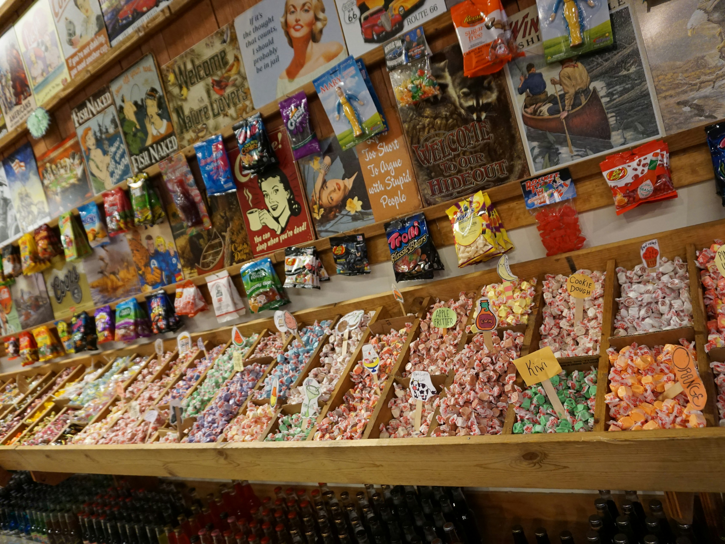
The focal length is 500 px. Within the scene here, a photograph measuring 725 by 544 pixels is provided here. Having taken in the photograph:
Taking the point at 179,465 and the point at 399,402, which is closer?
the point at 399,402

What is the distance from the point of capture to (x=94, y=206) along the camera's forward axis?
12.9 ft

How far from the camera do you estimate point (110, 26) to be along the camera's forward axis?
371 cm

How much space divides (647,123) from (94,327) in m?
4.26

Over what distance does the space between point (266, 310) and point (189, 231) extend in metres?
0.83

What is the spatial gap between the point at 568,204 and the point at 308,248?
1.45m

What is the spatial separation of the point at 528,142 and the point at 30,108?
4.33 m

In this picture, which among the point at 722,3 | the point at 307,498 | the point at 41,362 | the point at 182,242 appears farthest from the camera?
the point at 41,362

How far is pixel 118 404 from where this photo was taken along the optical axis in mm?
3261

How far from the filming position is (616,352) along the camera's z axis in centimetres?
156

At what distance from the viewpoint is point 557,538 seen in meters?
2.11

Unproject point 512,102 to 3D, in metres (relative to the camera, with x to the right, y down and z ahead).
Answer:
(0.66, -0.74, 2.19)

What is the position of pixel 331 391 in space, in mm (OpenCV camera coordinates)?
(-136, 523, 2208)

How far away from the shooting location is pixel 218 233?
3410 millimetres

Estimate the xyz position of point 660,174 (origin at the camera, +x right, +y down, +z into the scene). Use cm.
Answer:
(113, -37, 187)

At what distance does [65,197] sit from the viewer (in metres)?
4.29

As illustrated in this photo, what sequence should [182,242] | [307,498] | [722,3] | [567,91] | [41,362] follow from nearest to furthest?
[722,3] → [567,91] → [307,498] → [182,242] → [41,362]

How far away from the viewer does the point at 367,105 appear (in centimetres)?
250

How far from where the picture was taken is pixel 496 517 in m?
2.26

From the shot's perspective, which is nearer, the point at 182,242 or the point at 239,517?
the point at 239,517

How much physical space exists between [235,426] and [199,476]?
0.86ft

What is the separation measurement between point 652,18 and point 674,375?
4.33ft

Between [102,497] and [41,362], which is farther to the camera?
[41,362]
